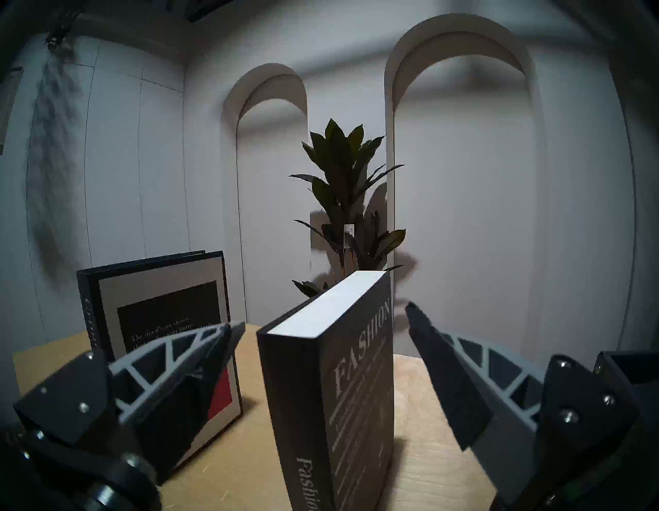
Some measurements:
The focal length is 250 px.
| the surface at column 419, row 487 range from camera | 244 millimetres |
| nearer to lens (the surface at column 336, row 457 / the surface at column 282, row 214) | the surface at column 336, row 457 |
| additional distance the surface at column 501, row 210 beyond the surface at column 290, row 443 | 1156 millimetres |
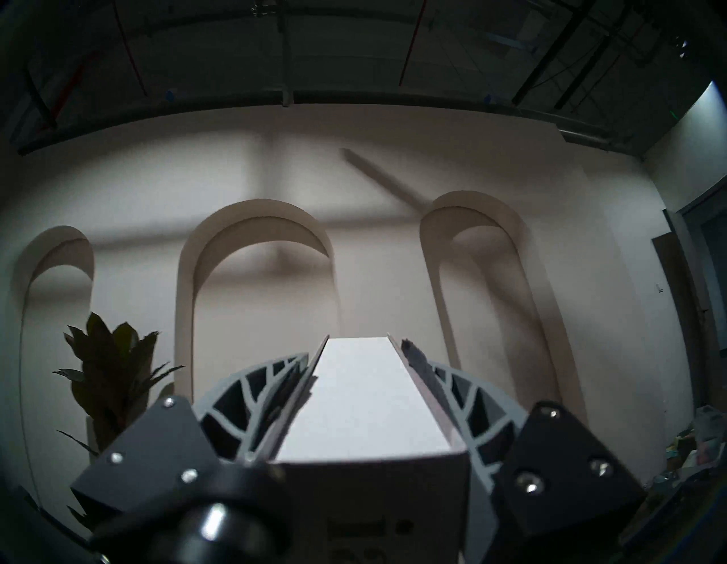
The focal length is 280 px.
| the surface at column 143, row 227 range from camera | 1359 millimetres |
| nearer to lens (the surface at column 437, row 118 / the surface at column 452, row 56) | the surface at column 437, row 118 |
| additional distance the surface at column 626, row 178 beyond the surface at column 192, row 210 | 1038 millimetres |
